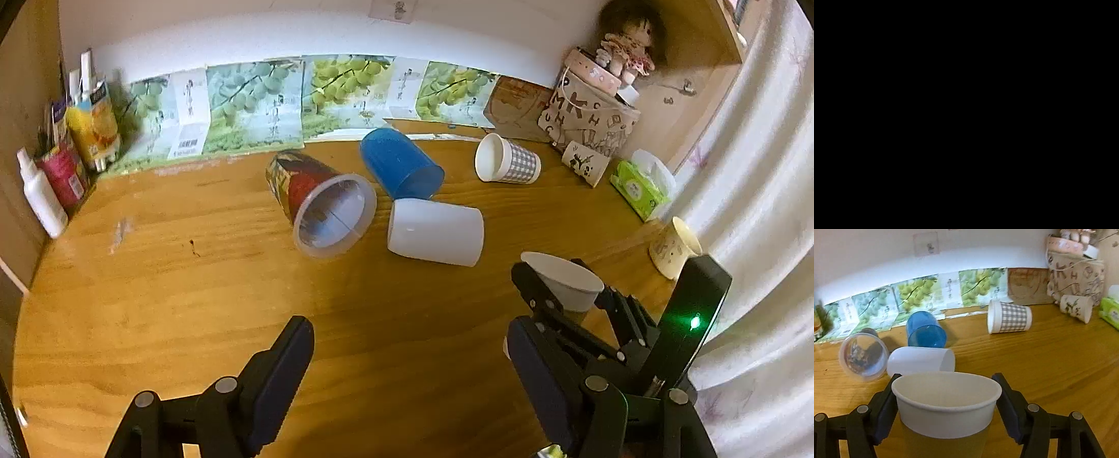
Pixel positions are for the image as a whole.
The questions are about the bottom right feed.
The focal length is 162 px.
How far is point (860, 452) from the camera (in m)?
0.045
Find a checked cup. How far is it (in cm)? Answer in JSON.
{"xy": [1008, 317], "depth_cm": 29.5}
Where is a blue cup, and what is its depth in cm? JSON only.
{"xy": [926, 332], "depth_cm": 28.3}
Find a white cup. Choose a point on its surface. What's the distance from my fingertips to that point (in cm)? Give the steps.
Where the fingertips would meet: pixel (949, 378), depth ≈ 12.9 cm
White cup: pixel (921, 360), depth ≈ 20.8 cm
Ahead = object depth − fingertip depth = 20.8 − 12.9 = 7.9 cm
Right of the fingertips ≈ -3.7 cm
Down from the fingertips ≈ -0.2 cm
Distance = √(ahead² + right² + down²) = √(7.9² + (-3.7)² + (-0.2)²) = 8.7 cm
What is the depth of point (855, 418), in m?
0.065
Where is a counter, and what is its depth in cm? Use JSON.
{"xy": [1050, 372], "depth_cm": 21.7}
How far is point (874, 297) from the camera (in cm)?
47.6
